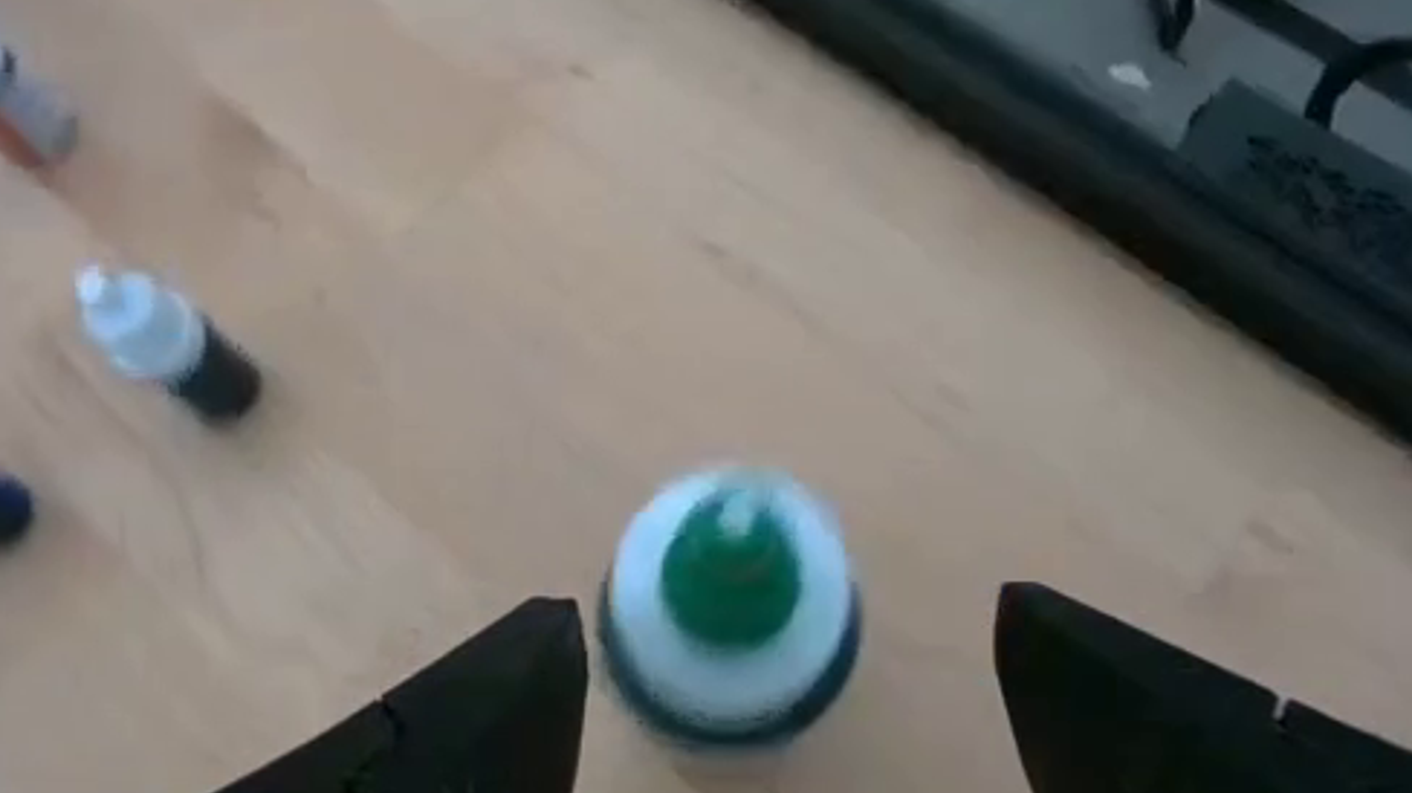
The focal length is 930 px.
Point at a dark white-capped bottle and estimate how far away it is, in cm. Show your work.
Position in the image: (151, 328)
Opposite edges: (129, 377), (195, 307)
Span in pixels = sqrt((195 - 129)**2 + (377 - 307)**2) = 96 px
Physical span ~ 2.0 cm
Depth = focal length * physical span / span in pixels = 930 * 2.0 / 96 = 19.4 cm
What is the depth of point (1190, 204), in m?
0.22
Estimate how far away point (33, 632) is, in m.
0.20
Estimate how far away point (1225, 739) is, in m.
0.07
